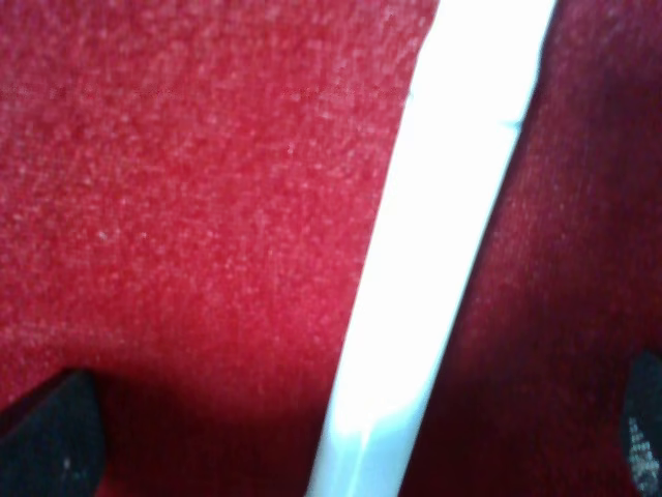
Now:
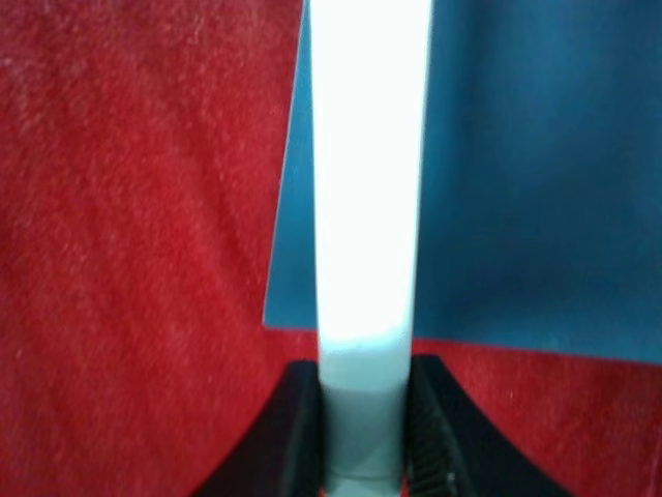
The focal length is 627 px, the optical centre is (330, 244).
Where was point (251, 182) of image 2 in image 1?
out of view
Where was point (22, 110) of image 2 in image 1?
out of view
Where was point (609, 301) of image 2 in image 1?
out of view
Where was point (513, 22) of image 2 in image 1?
out of view
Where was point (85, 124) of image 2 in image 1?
out of view
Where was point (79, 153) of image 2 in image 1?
out of view
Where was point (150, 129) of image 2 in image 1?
out of view
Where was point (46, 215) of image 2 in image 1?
out of view
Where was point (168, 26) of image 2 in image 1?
out of view
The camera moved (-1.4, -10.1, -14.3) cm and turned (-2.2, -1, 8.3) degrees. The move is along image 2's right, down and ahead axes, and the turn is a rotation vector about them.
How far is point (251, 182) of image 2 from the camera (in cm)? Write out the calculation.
In image 1: out of view, so can't triangulate
Estimated depth ≈ 20.9 cm
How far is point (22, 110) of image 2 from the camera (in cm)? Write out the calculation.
In image 1: out of view, so can't triangulate
Estimated depth ≈ 19.7 cm
